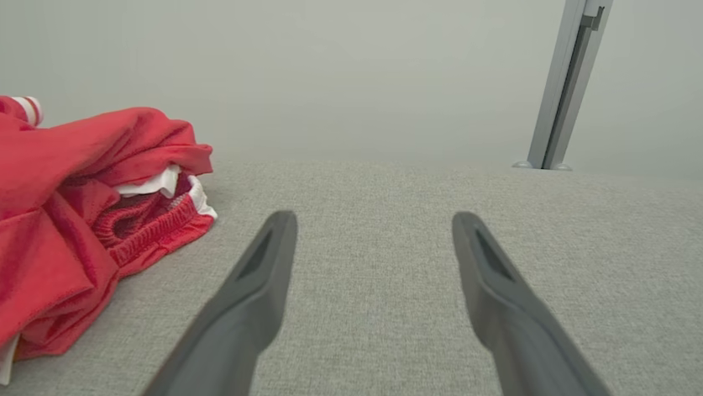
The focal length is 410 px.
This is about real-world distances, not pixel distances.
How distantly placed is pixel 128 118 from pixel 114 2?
52.8 cm

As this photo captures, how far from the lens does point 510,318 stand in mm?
71

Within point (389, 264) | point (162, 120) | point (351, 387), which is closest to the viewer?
point (351, 387)

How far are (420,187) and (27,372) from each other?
291mm

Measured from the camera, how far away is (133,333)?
0.760 feet

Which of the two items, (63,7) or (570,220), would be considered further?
(63,7)

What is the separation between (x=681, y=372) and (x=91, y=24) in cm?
85.9

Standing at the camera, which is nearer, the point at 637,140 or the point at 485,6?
the point at 485,6

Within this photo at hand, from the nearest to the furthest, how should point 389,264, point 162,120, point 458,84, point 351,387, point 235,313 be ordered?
point 235,313 → point 351,387 → point 389,264 → point 162,120 → point 458,84

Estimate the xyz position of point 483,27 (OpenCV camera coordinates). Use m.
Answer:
(0.201, -0.260, 0.612)

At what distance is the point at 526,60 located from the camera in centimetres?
62.8

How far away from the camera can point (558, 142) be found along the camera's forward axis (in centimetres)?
69.4

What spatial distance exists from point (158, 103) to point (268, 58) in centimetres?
22.5

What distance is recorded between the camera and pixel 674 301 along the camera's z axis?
235 millimetres

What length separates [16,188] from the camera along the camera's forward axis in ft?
0.679

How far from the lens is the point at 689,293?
24.1 centimetres

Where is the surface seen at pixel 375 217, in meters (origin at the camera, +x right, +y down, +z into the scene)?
(0.019, 0.016, 0.324)

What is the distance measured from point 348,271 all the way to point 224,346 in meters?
0.200

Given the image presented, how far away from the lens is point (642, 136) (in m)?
0.659

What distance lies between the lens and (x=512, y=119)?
0.682 metres

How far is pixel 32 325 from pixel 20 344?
1.7 cm

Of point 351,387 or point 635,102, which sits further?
point 635,102

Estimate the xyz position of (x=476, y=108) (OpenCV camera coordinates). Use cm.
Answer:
(21.1, -15.0, 68.0)
